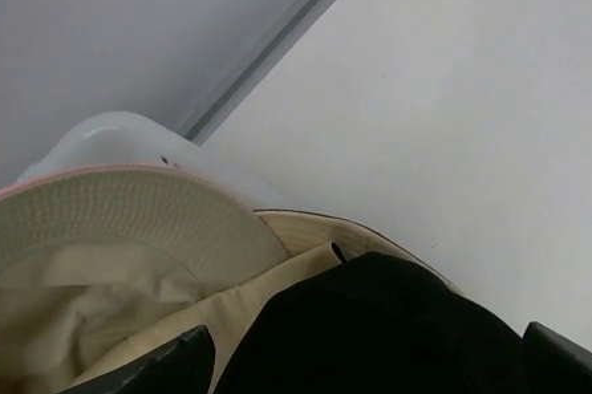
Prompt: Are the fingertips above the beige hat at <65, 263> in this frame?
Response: no

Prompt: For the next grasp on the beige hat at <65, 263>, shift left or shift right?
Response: left

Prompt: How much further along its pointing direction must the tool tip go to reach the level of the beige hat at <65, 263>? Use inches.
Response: 3.7 inches

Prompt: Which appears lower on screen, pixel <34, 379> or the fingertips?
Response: pixel <34, 379>

